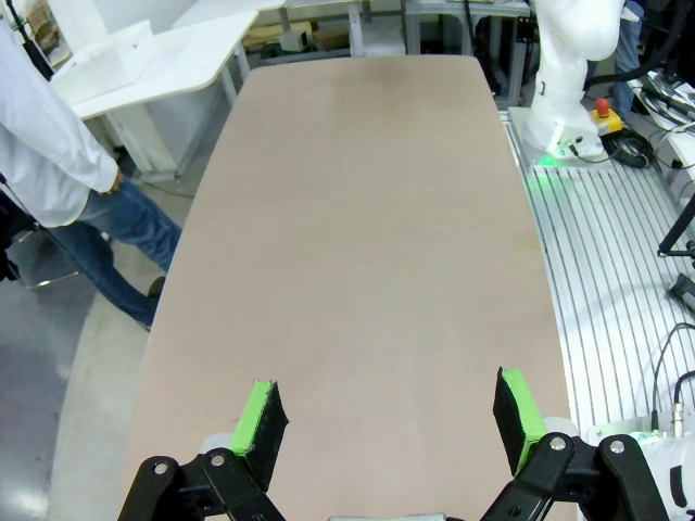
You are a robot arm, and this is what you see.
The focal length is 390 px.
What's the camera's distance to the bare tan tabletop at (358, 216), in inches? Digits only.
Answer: 25.0
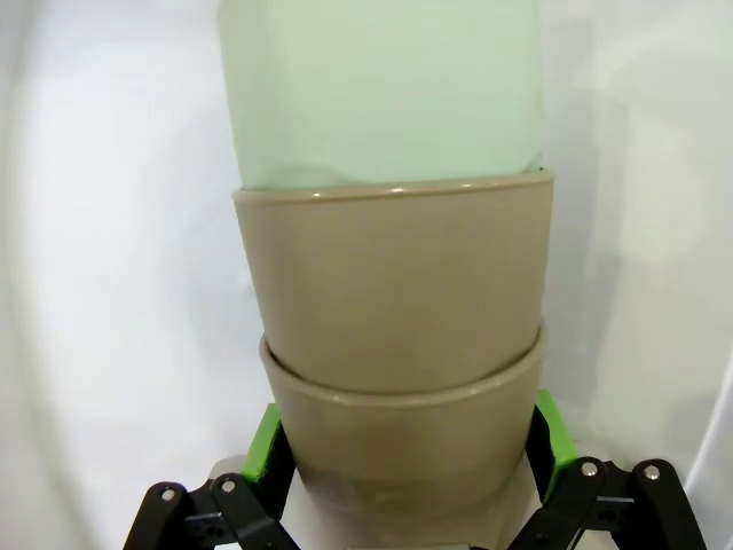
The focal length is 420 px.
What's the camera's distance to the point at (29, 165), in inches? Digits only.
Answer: 5.0
